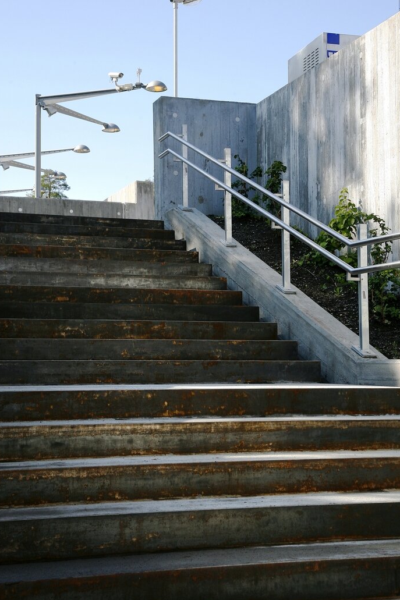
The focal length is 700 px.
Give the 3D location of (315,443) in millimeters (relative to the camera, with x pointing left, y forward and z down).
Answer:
(-586, 3529, 725)

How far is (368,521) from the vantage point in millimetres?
2941

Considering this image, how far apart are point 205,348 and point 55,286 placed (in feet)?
4.27

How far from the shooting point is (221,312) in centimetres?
537

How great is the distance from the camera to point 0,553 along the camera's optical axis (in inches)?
103

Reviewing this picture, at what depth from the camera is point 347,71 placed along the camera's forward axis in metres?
7.10

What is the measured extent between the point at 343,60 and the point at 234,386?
4.58 metres

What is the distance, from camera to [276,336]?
5244mm

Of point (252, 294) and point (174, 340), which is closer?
point (174, 340)

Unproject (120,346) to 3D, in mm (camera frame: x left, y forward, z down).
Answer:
(516, 4518, 301)

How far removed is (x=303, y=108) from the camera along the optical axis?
796 centimetres

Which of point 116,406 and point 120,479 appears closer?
point 120,479

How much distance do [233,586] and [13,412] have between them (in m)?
1.45

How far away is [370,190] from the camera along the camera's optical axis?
659 cm

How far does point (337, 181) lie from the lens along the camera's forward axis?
7.17 m

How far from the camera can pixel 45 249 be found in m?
5.94

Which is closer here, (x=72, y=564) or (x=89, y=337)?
(x=72, y=564)

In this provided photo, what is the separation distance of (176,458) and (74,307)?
2064 millimetres

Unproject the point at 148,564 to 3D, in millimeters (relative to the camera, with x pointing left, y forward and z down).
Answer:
(193, 2605, 986)

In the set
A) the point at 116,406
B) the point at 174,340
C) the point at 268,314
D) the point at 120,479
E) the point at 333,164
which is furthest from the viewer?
the point at 333,164

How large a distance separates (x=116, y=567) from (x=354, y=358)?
236cm

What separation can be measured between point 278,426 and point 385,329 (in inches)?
91.4

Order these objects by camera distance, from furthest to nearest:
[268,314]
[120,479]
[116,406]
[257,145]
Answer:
[257,145]
[268,314]
[116,406]
[120,479]
